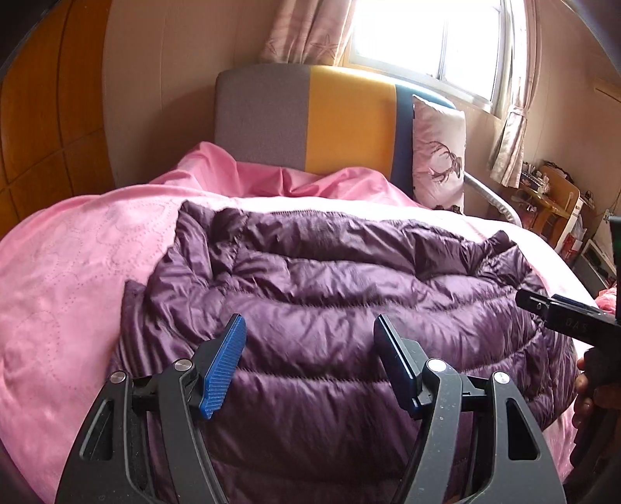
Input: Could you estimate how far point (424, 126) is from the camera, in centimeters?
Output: The camera is 82.4 cm from point (424, 126).
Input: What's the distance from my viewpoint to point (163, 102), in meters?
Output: 0.886 m or so.
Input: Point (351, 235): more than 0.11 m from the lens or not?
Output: Yes.
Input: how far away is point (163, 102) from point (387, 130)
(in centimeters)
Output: It's about 115.0 cm.
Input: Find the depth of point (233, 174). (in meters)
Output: It's roughly 0.838 m from the lens.
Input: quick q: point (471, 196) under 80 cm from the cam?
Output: No.
